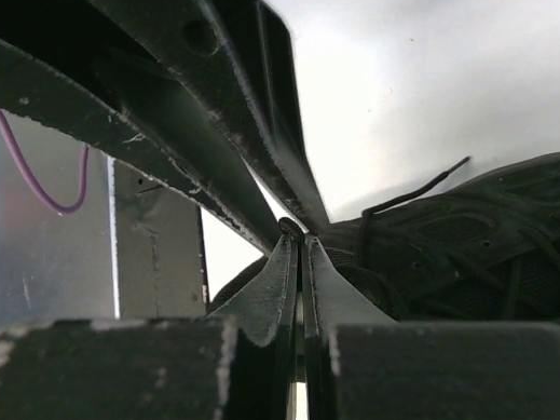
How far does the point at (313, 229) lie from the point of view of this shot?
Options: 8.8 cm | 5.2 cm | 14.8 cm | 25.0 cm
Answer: 14.8 cm
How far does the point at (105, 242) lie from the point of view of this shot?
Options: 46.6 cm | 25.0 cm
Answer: 46.6 cm
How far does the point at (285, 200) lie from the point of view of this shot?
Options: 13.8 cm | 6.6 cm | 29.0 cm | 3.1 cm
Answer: 13.8 cm
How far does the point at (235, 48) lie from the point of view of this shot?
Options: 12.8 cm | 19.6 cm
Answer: 12.8 cm
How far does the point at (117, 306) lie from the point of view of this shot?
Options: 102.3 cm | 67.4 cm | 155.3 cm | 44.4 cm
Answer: 44.4 cm
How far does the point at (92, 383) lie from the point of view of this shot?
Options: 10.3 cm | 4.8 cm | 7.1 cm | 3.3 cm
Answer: 3.3 cm
